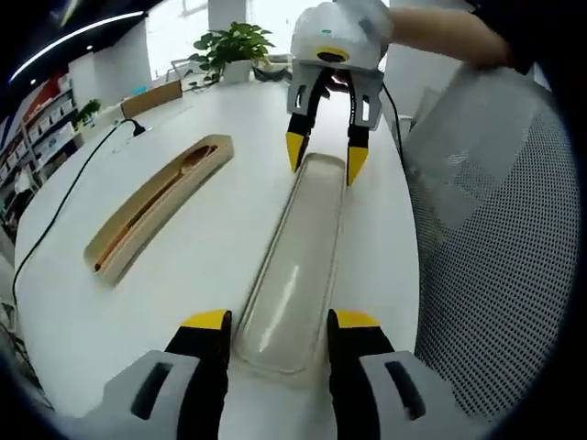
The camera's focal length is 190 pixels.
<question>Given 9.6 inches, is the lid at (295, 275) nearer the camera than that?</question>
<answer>yep</answer>
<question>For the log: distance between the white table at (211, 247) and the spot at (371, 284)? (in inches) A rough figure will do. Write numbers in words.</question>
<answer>five inches</answer>
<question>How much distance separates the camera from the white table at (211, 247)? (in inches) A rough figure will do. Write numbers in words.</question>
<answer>six inches</answer>
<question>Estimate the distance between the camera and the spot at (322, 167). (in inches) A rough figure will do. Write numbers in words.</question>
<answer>nine inches</answer>
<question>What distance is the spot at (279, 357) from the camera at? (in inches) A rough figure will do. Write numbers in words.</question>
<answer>four inches</answer>
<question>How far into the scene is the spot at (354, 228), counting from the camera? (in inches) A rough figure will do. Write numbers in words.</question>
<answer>seven inches</answer>
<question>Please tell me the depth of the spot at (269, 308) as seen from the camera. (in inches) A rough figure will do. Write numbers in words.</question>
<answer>five inches</answer>
